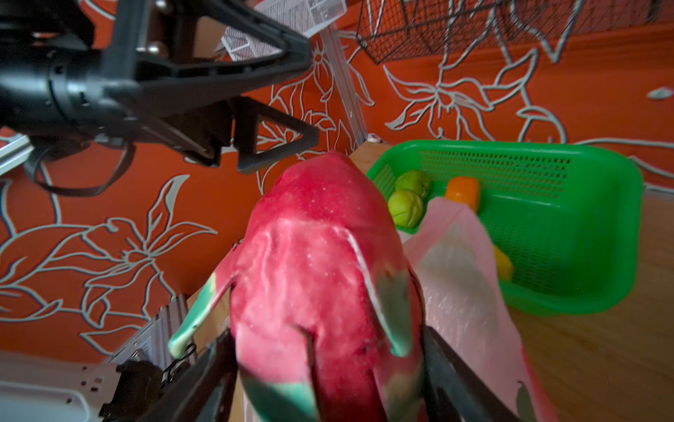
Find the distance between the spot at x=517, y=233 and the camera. 39.1 cm
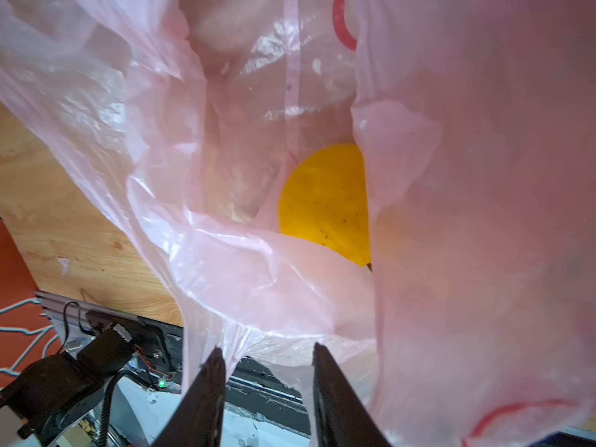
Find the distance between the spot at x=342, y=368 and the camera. 15.0 cm
